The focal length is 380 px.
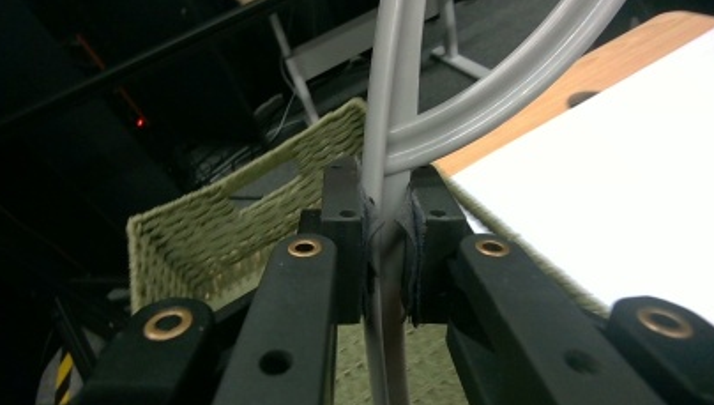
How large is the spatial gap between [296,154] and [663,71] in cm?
47.0

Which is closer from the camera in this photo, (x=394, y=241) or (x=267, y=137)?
(x=394, y=241)

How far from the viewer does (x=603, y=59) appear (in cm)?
54.8

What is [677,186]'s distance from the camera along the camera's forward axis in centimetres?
36.9

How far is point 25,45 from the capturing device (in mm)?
1005

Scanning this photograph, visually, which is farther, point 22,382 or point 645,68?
point 22,382

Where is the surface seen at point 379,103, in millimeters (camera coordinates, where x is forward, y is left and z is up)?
(95, -5, 24)

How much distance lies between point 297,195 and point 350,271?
34.3cm

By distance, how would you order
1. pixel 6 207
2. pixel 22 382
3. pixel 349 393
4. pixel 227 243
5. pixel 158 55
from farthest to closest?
1. pixel 22 382
2. pixel 6 207
3. pixel 158 55
4. pixel 227 243
5. pixel 349 393

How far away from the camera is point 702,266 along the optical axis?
12.33 inches

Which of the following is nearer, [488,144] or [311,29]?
[488,144]

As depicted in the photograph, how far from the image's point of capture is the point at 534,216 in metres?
0.39

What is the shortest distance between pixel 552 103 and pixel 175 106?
1600 mm

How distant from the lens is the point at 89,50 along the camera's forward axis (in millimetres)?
1461

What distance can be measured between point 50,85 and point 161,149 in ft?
2.12

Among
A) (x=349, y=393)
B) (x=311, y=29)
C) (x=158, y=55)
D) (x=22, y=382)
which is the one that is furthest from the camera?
(x=311, y=29)

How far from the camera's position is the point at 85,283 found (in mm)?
1106

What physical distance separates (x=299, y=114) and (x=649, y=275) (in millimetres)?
1767

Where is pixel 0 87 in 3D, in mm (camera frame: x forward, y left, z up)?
(944, 891, 288)

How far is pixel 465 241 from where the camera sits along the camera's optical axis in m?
0.08

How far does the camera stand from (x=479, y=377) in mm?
71

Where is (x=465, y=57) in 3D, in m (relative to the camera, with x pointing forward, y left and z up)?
(1.883, -0.530, 0.709)

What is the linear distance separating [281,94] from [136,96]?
634 mm
